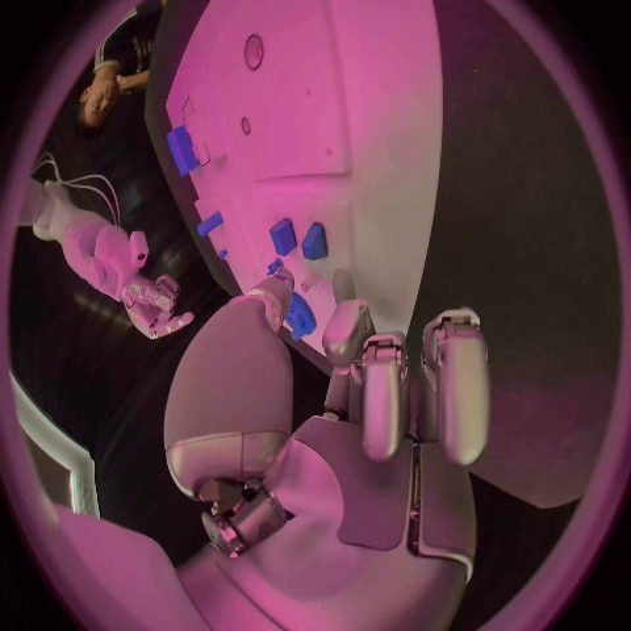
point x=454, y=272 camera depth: 9 cm
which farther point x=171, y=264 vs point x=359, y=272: point x=171, y=264
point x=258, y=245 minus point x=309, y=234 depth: 9 cm
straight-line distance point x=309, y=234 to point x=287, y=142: 6 cm
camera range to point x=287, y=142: 10 cm
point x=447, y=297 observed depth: 10 cm
